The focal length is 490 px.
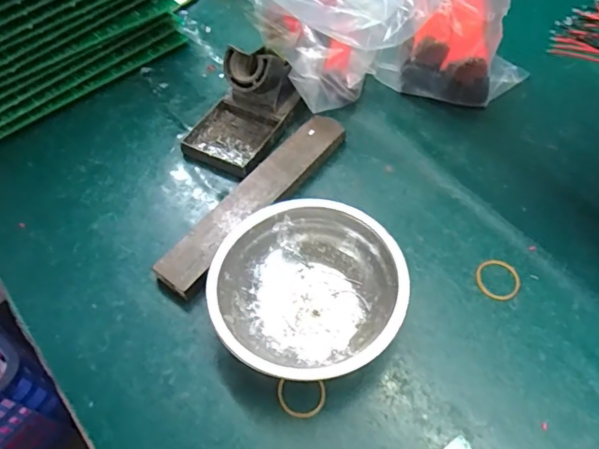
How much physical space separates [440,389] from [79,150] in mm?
367

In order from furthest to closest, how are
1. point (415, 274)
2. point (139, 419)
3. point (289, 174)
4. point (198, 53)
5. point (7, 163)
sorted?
point (198, 53) → point (7, 163) → point (289, 174) → point (415, 274) → point (139, 419)

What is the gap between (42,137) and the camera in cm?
46.2

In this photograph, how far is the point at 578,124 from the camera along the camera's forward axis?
43.6 cm

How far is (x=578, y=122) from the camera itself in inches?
17.17

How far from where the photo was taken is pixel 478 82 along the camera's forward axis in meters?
0.432

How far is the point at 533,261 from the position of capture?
14.28 inches

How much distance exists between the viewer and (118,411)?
1.041 ft

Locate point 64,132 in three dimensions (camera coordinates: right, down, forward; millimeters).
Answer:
(-224, -88, 465)

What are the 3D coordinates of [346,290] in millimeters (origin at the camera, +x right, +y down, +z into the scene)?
(34, 48, 354)

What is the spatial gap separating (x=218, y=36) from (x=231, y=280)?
0.321 metres

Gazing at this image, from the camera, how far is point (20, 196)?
0.425m

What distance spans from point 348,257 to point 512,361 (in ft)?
0.424

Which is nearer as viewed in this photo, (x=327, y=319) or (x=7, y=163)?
(x=327, y=319)

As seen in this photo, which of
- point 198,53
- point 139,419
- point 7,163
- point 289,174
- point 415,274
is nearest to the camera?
point 139,419

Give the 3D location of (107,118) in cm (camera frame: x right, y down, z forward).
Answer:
(-18.4, -10.2, 47.0)

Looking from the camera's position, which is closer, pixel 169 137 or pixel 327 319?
pixel 327 319

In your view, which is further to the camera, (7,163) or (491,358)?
(7,163)

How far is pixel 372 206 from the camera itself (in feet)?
1.290

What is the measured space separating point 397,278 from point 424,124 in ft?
0.622

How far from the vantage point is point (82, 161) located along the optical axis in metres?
0.441

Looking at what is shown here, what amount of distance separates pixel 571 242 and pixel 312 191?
0.666ft

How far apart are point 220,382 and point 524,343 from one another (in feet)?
0.671
